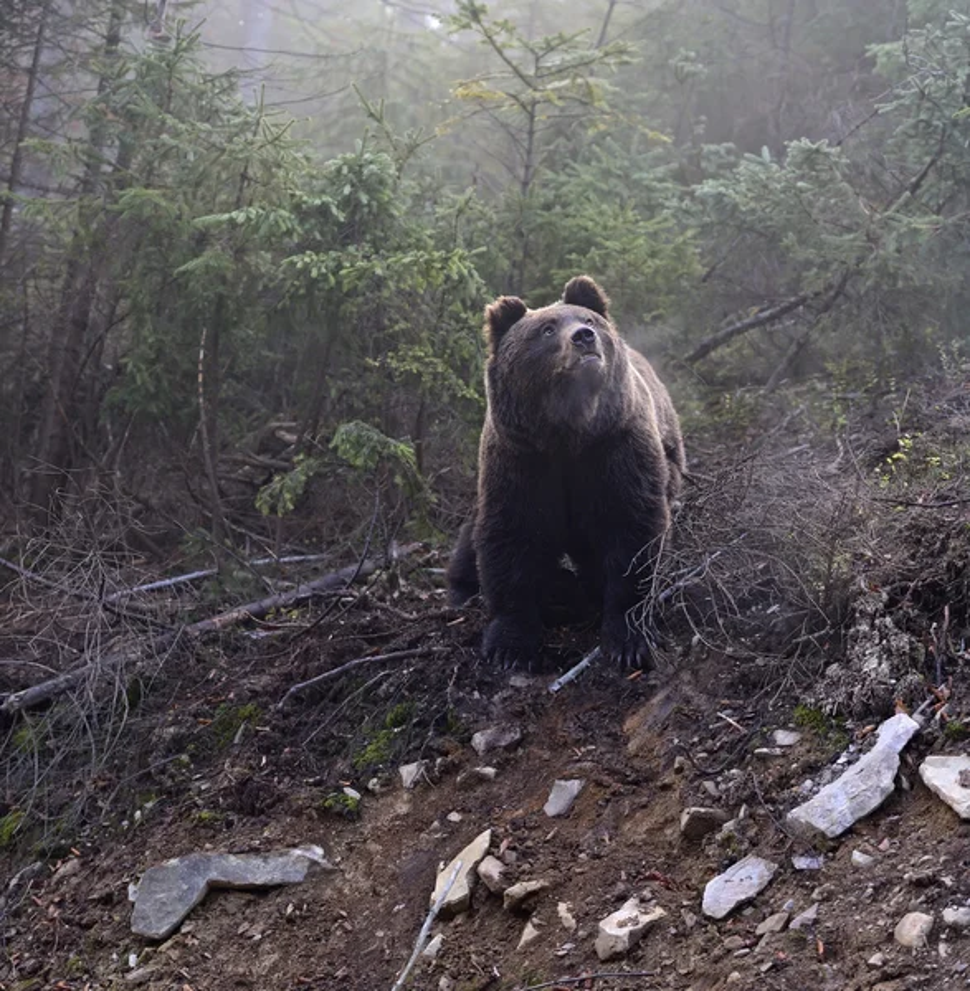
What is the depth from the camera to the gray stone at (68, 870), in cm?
565.6
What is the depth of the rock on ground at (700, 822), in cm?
432.8
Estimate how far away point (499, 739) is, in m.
5.414
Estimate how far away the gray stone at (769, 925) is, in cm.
370.1
